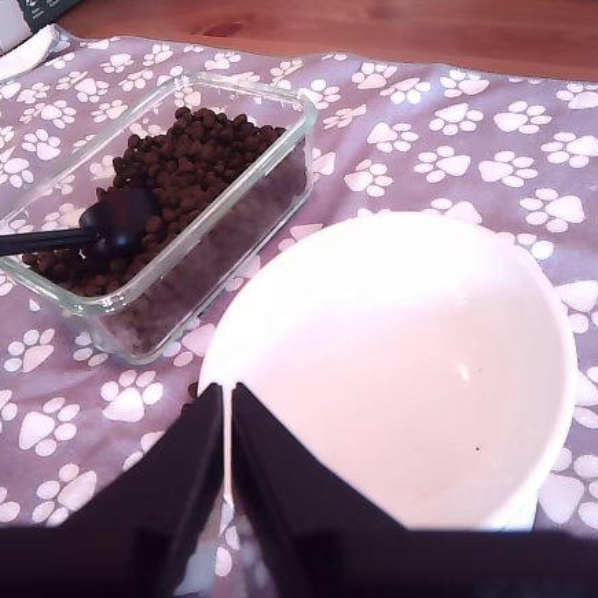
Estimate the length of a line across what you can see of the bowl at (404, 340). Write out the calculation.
Physical span ≈ 12.5 cm
Edge pixels: (272, 260), (559, 451)
Span in pixels = sqrt((559 - 272)^2 + (451 - 260)^2) = 345 px
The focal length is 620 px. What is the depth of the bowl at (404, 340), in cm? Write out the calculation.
Depth = focal length * physical span / span in pixels = 620 * 12.5 / 345 = 22.5 cm
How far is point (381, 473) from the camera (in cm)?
22.0
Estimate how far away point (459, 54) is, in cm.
47.0
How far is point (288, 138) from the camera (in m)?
0.338
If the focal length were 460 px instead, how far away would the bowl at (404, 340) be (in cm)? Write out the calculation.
Depth = focal length * physical span / span in pixels = 460 * 12.5 / 345 = 16.7 cm
